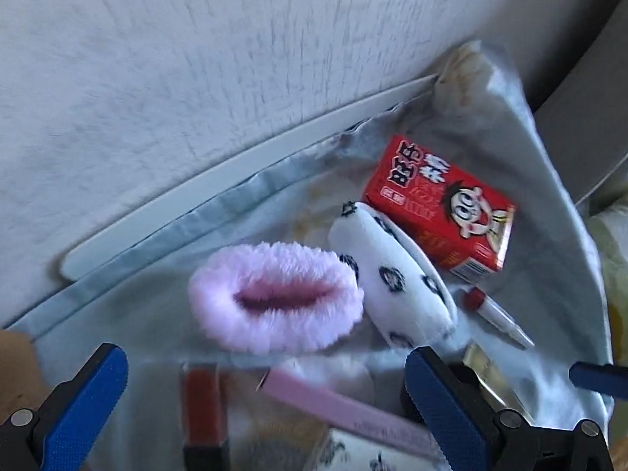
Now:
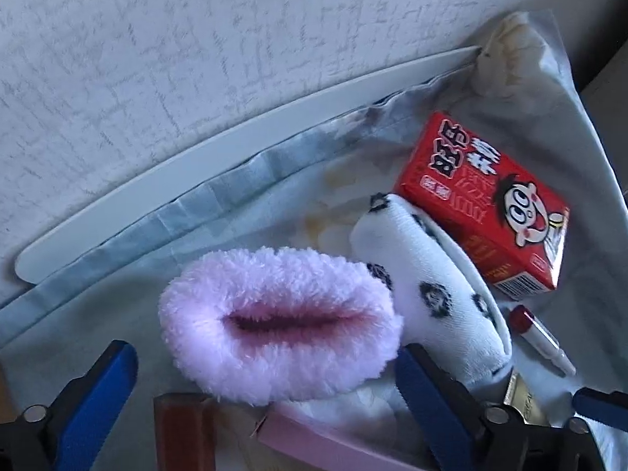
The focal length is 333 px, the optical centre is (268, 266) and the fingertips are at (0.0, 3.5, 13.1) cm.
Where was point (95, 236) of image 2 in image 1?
[130, 239]
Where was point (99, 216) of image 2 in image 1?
[133, 223]
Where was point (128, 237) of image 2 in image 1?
[156, 240]
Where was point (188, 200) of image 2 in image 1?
[203, 211]
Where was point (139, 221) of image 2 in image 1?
[164, 227]
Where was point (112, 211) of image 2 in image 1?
[144, 219]
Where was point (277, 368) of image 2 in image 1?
[274, 326]
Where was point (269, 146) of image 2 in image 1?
[265, 168]
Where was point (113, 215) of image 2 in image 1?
[145, 223]
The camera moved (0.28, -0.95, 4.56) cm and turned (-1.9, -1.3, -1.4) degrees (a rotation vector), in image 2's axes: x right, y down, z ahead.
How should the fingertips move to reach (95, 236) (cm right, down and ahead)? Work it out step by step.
Match in image 1: (130, 239)
Lens distortion: too large to triangulate
Estimated depth ≈ 14.3 cm
Right of the camera ≈ -8.3 cm
Down from the camera ≈ -1.4 cm
From the fingertips = (right, down, depth) - fingertips = (-8.3, -1.4, 14.3) - (0.0, 3.5, 13.1) = (-8.3, -4.9, 1.2) cm
Between the fingers? no
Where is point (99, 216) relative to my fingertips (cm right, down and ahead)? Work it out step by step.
Match in image 1: (133, 223)
Lens distortion: too large to triangulate
Estimated depth ≈ 13.7 cm
Right of the camera ≈ -7.7 cm
Down from the camera ≈ -2.3 cm
From the fingertips = (right, down, depth) - fingertips = (-7.7, -2.3, 13.7) - (0.0, 3.5, 13.1) = (-7.7, -5.8, 0.6) cm
Between the fingers? no
